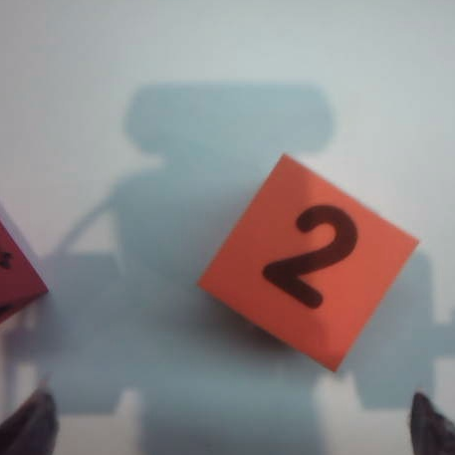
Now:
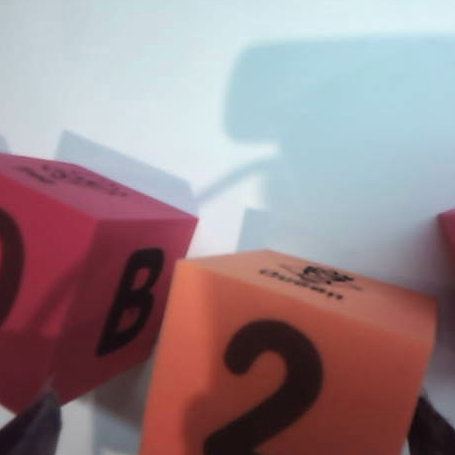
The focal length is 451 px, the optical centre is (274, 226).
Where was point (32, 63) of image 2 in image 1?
out of view
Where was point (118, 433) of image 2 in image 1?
out of view
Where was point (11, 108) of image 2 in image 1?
out of view
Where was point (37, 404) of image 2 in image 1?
on the gripper
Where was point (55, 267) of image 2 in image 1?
out of view
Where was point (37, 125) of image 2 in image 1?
out of view
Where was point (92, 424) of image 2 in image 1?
out of view
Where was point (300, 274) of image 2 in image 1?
out of view
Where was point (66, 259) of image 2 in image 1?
out of view
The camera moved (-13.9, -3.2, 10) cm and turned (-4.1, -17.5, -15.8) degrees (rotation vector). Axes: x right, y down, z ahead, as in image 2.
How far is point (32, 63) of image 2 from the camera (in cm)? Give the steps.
In image 1: out of view, so can't triangulate
Depth ≈ 16.0 cm
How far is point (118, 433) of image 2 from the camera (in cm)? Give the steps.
In image 1: out of view, so can't triangulate
Depth ≈ 15.4 cm
